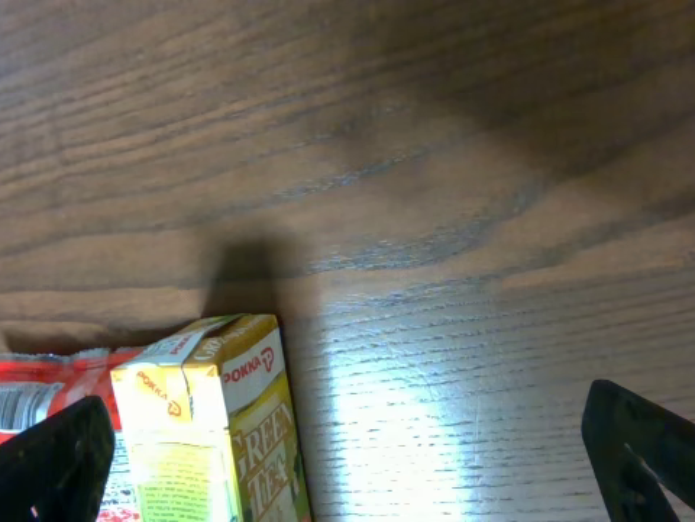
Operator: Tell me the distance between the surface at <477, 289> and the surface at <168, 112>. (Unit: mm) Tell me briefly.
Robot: About 139 mm, straight-line.
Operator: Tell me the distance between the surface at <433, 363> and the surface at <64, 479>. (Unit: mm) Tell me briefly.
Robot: About 127 mm, straight-line.
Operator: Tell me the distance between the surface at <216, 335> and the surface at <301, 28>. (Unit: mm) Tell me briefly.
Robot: About 115 mm, straight-line.
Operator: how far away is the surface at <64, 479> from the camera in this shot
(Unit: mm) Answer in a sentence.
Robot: Its depth is about 81 mm.
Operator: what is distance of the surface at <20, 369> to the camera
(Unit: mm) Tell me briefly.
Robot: Roughly 208 mm from the viewpoint.
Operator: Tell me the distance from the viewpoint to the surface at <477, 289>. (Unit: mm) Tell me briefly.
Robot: About 170 mm from the camera.
